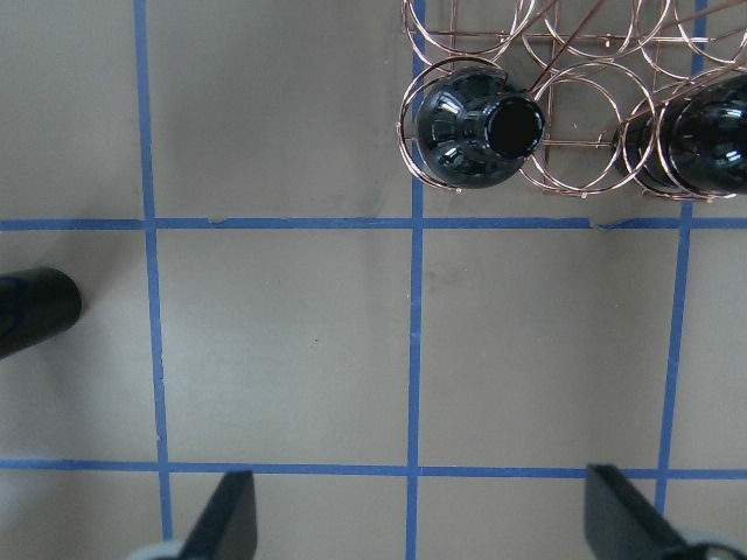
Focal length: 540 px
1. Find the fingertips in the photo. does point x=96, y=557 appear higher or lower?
lower
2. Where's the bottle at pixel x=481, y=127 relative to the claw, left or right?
right
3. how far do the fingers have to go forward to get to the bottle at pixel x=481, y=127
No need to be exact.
8 centimeters
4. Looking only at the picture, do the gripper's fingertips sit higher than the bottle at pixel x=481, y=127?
no
